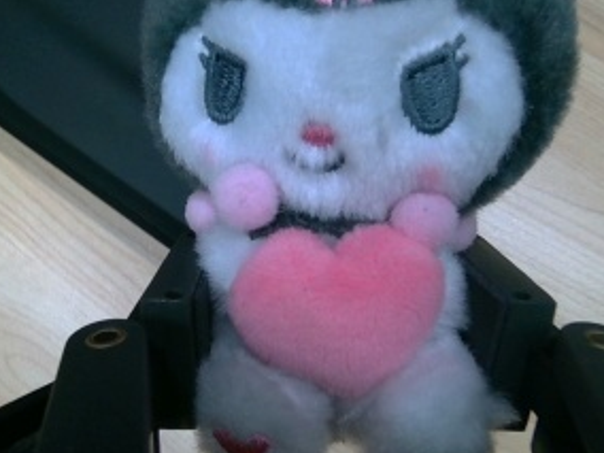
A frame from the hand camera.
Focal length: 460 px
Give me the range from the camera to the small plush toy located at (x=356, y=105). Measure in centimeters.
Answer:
7.2
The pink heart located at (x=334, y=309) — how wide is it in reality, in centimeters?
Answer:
3.1
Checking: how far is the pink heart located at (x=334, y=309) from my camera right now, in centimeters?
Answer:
7.3
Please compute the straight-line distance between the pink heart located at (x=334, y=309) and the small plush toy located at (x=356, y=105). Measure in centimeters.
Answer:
3.2
